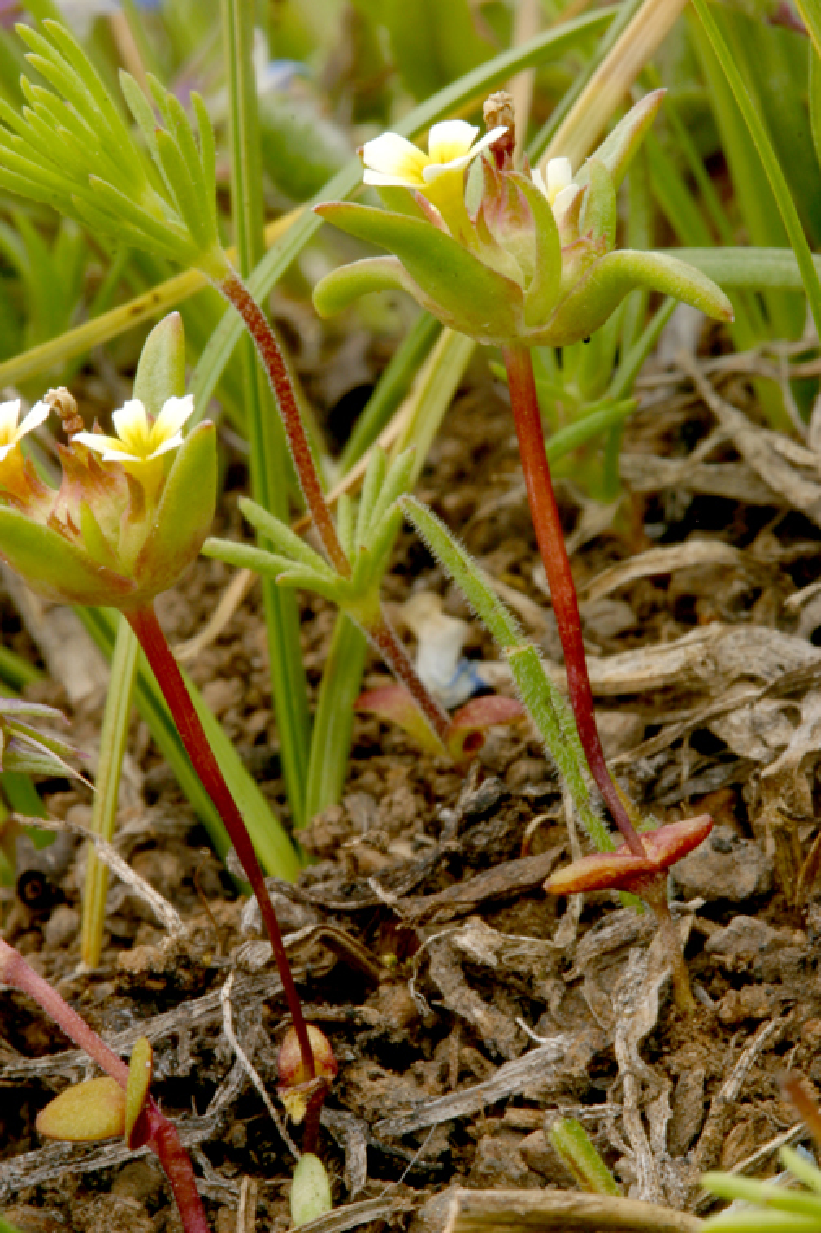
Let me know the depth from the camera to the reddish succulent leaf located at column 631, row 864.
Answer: Roughly 2.6 inches.
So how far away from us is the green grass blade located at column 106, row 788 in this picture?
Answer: Roughly 3.4 inches.
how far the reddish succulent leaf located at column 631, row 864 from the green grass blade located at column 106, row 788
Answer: Roughly 1.3 inches.
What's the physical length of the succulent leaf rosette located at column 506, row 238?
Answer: Roughly 0.6 inches.
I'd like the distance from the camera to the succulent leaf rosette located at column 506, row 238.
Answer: Roughly 2.6 inches.
